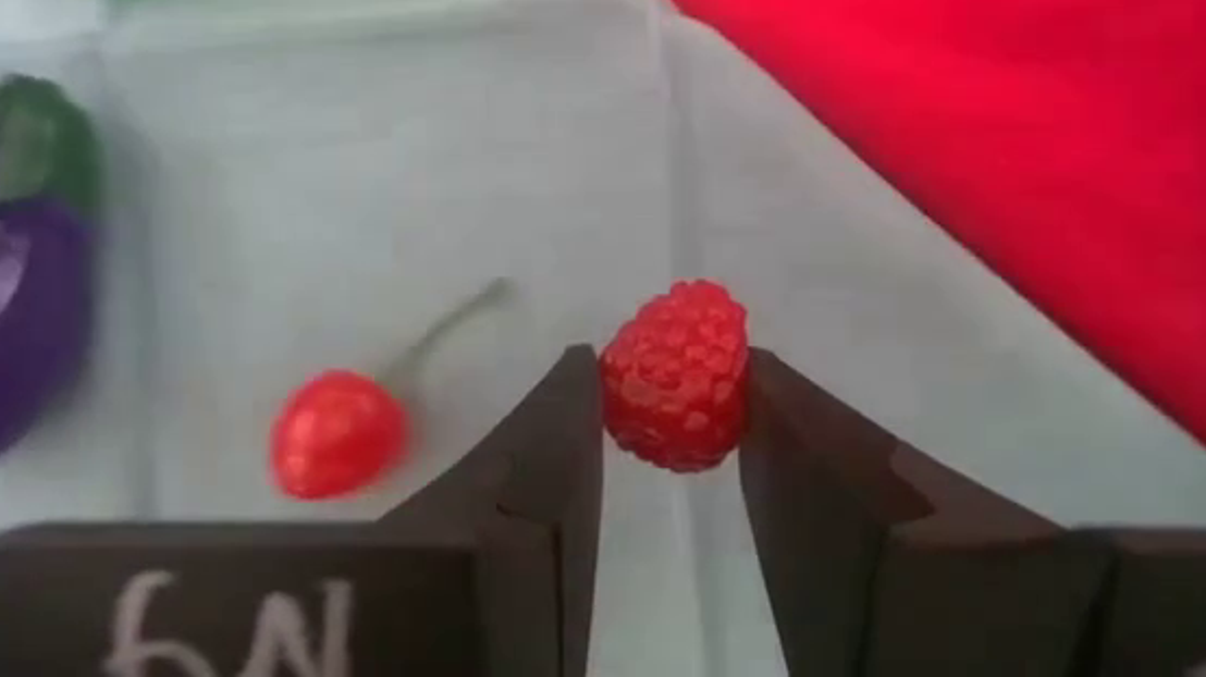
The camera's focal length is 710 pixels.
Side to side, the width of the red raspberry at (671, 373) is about 2 cm.
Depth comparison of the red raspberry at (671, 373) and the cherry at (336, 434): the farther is the cherry.
